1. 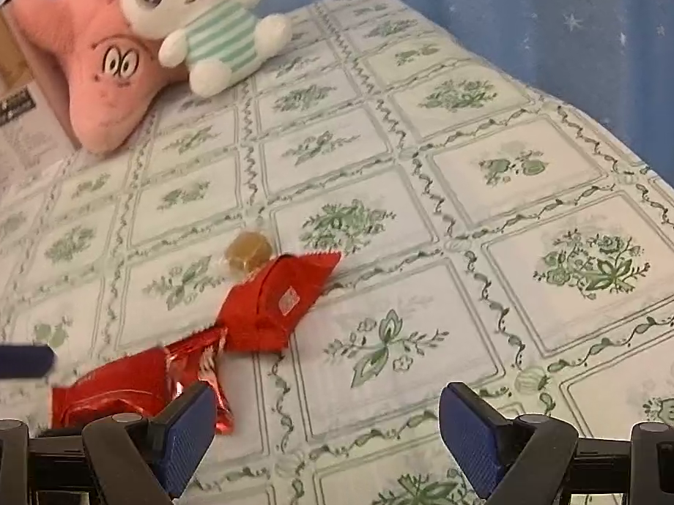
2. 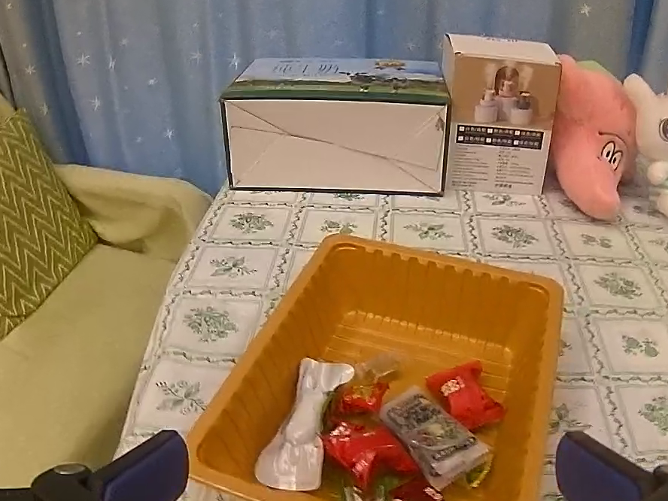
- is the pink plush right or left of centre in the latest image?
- Right
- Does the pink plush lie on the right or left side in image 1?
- Left
